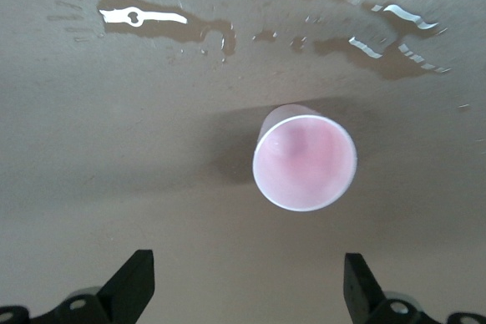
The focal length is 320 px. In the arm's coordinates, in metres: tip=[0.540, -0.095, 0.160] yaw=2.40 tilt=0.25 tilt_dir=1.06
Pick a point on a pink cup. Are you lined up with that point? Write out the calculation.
Pink cup: at (305, 154)
Going straight down, the gripper lands at: (249, 156)
Gap right in the picture: about 0.055 m
Gap up in the picture: about 0.002 m
Picture right, in the arm's axes = (cos(yaw), sin(yaw)) = (cos(2.40), sin(2.40)) = (-0.737, 0.675)
Picture up, in the arm's axes = (-sin(yaw), cos(yaw)) = (-0.675, -0.737)
Move = gap right * picture right + gap up * picture up = 0.055 * (-0.737, 0.675) + 0.002 * (-0.675, -0.737) = (-0.042, 0.036) m
Target = tip + move = (0.540, -0.095) + (-0.042, 0.036) = (0.498, -0.059) m
Length of the move = sqrt((-0.042)^2 + 0.036^2) = 0.055 m
Lined up (within 0.02 m)? 0.055 >= 0.02, so no
